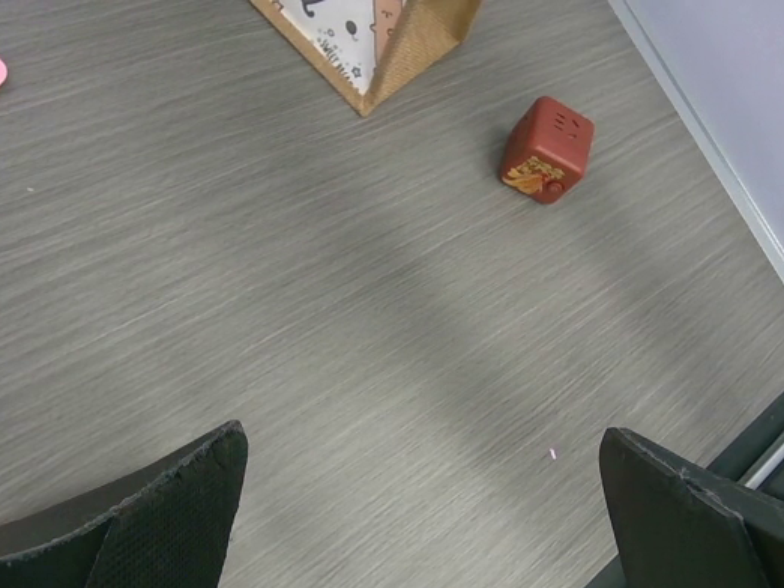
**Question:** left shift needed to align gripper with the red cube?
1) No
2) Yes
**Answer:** 1

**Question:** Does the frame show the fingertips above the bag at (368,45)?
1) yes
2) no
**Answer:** 2

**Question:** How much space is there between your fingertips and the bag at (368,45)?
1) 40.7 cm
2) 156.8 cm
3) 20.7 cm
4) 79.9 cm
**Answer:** 1

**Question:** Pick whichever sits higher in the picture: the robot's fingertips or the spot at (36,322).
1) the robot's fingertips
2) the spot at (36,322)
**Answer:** 2

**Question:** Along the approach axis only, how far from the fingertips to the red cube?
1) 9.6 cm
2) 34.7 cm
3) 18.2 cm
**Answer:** 2

